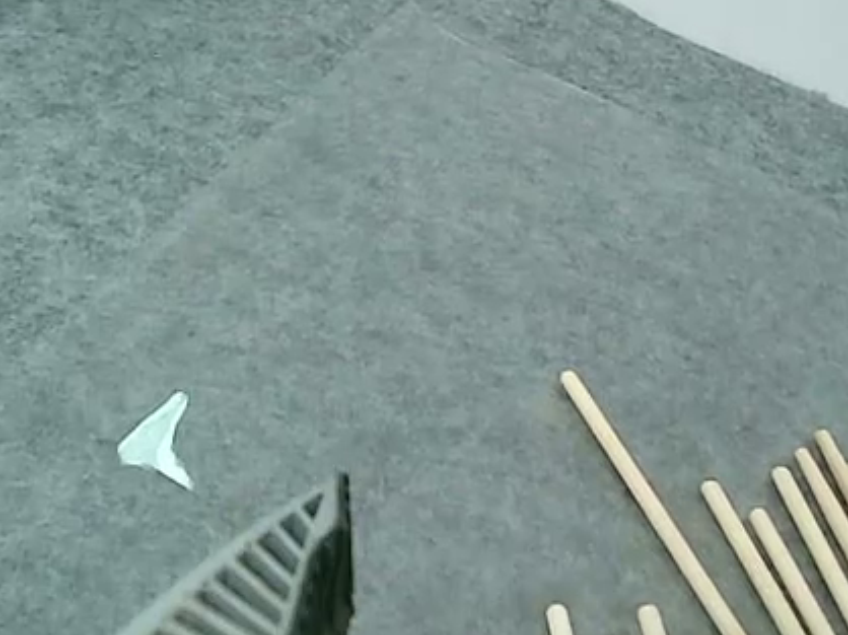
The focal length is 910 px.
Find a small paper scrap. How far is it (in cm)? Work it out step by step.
Location: (159, 441)
Edges: (118, 443), (175, 440)
Span in the image = √((175 − 118)² + (443 − 440)²) = 57 px
Real span ≈ 1.5 cm
Distance = focal length × real span / span in the image = 910 × 1.5 / 57 = 23.9 cm
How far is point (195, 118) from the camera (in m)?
0.333
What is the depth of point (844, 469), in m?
0.291
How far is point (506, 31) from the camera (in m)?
0.414
